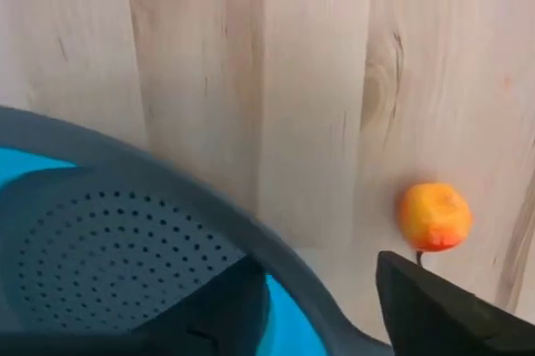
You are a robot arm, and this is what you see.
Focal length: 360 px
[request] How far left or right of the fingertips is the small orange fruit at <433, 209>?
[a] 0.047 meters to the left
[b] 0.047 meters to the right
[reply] b
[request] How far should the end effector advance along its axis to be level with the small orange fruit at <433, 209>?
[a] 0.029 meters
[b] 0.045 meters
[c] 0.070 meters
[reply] b
